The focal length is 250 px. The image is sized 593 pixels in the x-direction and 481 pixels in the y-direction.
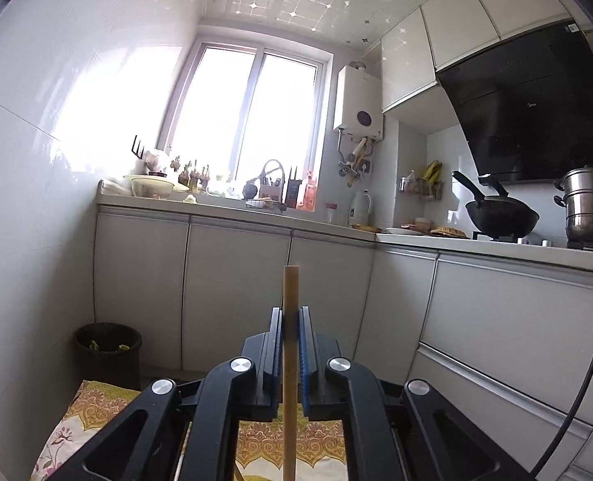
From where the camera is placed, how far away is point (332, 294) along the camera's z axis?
3.552ft

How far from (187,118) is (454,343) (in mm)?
1897

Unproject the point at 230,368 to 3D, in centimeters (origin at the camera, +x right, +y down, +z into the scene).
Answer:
(-2.2, 4.2, 7.4)

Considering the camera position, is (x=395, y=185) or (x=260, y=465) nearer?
(x=260, y=465)

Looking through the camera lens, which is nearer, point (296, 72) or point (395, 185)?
point (395, 185)

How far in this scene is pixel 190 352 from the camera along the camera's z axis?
90.1 cm

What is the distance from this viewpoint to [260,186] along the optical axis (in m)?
1.549

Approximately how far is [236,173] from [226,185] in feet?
0.423

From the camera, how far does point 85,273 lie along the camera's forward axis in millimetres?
702

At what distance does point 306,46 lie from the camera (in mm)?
1568

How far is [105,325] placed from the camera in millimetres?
720

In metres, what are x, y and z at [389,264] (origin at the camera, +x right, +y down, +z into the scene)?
(0.392, 0.100, 1.022)

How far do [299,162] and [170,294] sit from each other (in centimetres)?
123.4

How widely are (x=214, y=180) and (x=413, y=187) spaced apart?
3.969 feet

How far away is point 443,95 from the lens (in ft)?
3.304

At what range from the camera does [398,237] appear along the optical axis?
961 mm

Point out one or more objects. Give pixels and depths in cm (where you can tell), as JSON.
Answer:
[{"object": "white cabinet doors", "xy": [235, 297], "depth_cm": 95.2}, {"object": "wooden chopstick", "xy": [290, 395], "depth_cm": 11.3}, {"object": "window", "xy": [247, 124]}, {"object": "white water heater", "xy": [358, 103]}, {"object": "dark waste bin", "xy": [107, 350]}, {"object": "steel pot", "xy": [580, 210]}]

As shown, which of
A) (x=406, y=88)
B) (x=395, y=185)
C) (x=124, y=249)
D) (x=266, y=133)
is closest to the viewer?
(x=124, y=249)
